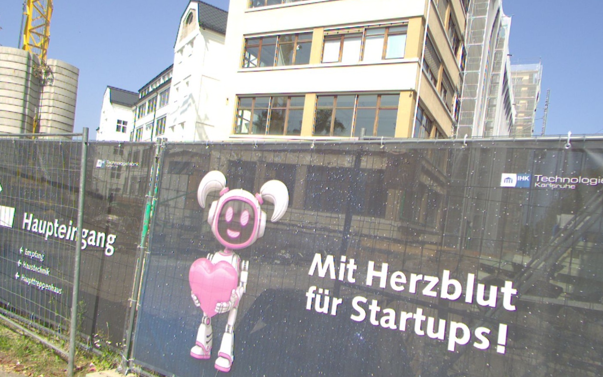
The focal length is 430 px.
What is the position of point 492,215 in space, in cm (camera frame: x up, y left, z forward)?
(-14, -99, 220)

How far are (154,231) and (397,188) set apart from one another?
2.05m

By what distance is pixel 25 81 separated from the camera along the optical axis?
1823 centimetres

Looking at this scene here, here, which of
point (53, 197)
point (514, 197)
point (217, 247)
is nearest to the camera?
point (514, 197)

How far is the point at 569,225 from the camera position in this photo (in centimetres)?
202

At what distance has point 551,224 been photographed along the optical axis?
2061mm

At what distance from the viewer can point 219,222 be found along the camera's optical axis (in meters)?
3.12

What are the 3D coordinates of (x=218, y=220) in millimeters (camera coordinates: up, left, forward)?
(-229, 617, 3170)

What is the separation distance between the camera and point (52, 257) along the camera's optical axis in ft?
13.6

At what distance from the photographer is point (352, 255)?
2571 millimetres

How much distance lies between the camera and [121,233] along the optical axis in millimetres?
3722

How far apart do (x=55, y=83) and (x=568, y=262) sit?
21089 mm

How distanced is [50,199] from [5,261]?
1.15m

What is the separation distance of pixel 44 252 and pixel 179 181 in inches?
74.7

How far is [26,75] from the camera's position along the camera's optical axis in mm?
18271

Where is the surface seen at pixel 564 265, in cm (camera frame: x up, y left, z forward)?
(-35, -125, 201)

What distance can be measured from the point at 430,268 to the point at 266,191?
1217 millimetres

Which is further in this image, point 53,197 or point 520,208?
point 53,197

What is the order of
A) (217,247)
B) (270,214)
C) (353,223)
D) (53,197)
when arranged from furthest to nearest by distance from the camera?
(53,197), (217,247), (270,214), (353,223)

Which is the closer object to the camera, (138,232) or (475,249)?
(475,249)

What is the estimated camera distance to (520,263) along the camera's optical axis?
82.3 inches

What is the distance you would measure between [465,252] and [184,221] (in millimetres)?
2074

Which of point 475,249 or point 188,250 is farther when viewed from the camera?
point 188,250
